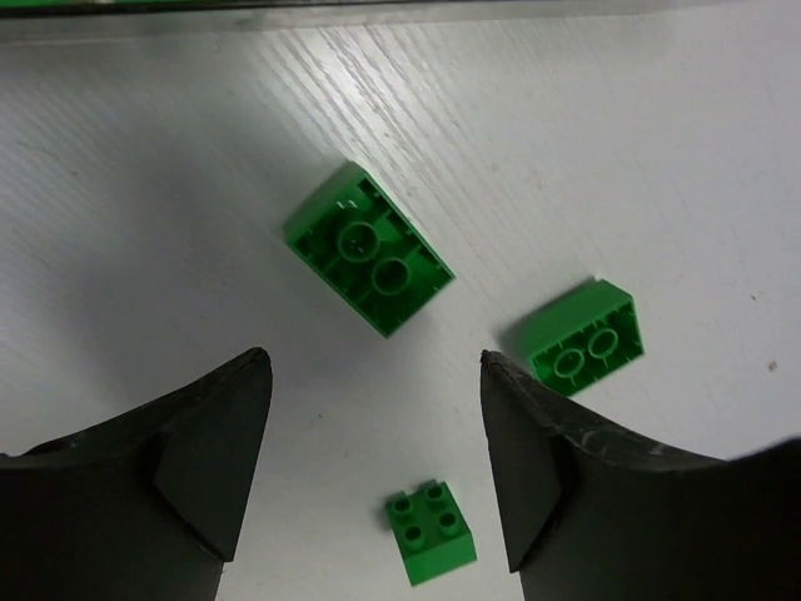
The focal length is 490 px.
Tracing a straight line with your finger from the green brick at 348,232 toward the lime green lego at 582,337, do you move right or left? right
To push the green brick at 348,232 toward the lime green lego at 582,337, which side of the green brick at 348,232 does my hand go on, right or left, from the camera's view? left
